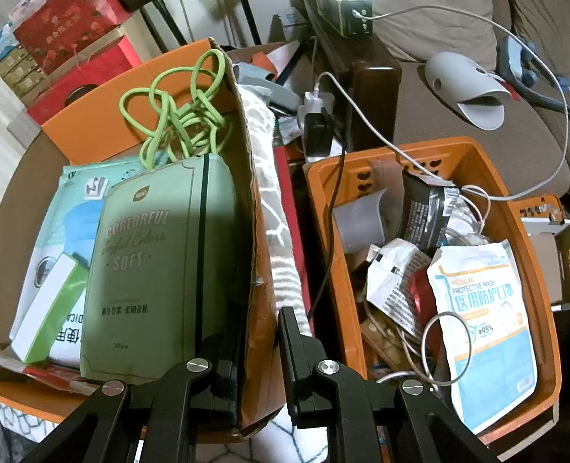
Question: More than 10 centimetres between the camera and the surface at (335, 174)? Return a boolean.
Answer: True

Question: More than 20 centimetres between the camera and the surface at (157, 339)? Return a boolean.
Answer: False

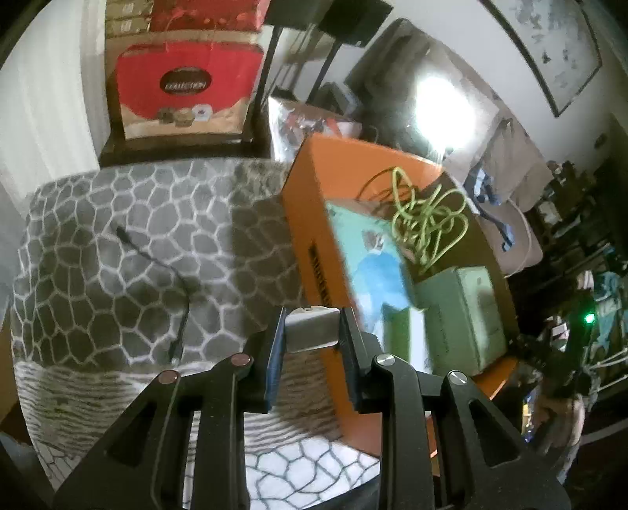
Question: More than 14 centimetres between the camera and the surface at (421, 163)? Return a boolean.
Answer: True

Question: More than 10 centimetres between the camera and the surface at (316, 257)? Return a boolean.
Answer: True

